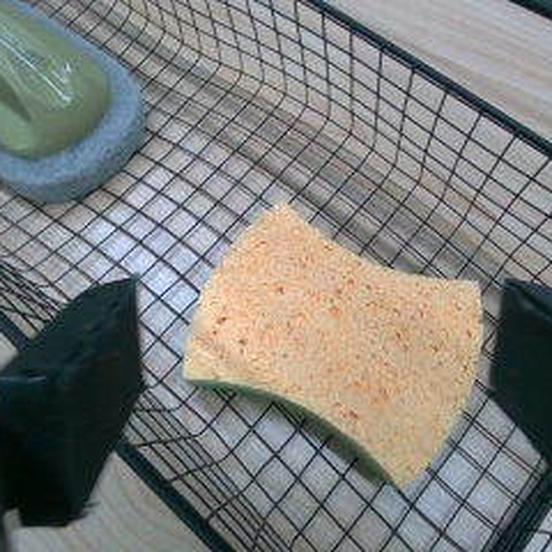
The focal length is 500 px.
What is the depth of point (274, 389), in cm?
16.9
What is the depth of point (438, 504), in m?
0.18
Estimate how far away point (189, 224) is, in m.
0.23
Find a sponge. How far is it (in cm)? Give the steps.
Position in the image: (339, 336)
Endpoints: (214, 273), (465, 400)
Apparent span = √((465 - 214)² + (400 - 273)²) = 281 px
Physical span ≈ 9.8 cm
Depth = focal length × physical span / apparent span = 500 × 9.8 / 281 = 17.4 cm
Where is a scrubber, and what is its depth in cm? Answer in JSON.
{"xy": [31, 100], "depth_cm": 20.5}
